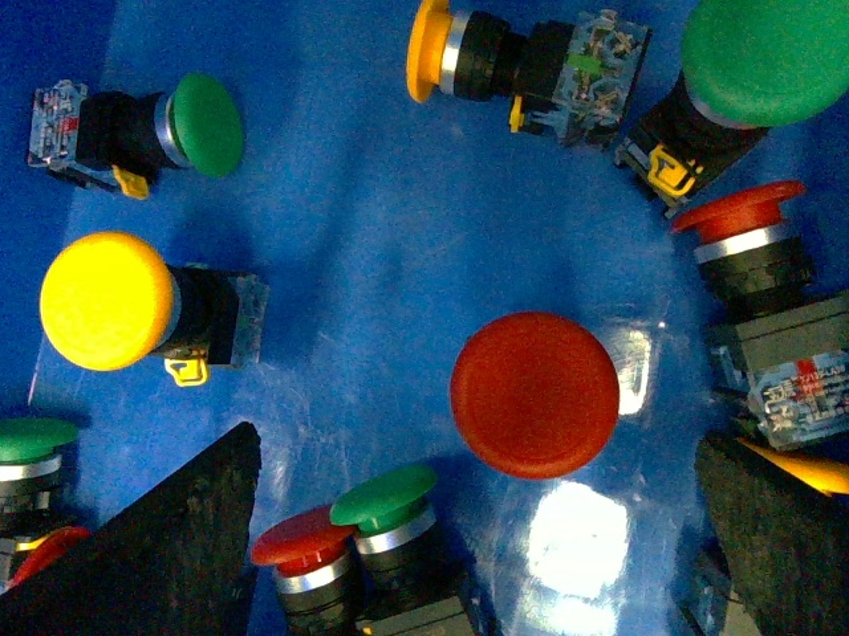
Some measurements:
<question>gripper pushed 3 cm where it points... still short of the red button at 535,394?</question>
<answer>No.</answer>
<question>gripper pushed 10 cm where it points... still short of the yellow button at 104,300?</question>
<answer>No.</answer>
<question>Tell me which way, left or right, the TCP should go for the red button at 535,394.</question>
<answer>It's right for the red button at 535,394.</answer>
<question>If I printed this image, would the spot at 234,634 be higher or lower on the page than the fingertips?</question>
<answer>The spot at 234,634 is lower in the image.</answer>
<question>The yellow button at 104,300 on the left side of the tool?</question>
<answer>Yes.</answer>
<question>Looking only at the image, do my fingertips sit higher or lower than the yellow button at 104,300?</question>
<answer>The fingertips are lower in the image.</answer>
